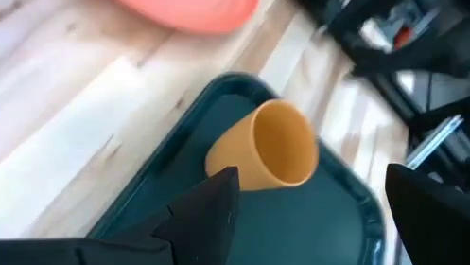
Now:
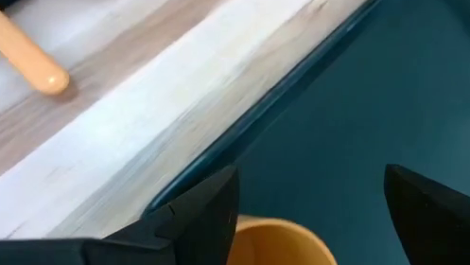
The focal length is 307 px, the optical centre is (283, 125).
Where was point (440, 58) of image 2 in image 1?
hidden
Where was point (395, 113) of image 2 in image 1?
hidden
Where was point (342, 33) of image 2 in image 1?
[139, 183]
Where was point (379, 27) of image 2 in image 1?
[186, 155]
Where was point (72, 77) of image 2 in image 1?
out of view
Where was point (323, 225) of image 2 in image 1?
out of view
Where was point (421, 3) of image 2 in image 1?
[227, 117]
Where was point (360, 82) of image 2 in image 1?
hidden
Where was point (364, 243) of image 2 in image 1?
out of view
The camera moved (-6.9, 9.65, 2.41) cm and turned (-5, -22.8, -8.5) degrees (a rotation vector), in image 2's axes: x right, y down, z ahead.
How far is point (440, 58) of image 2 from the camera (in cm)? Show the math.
In image 1: hidden, so can't triangulate
Depth ~ 33.9 cm
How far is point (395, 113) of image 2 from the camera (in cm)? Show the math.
In image 1: hidden, so can't triangulate
Depth ~ 30.3 cm
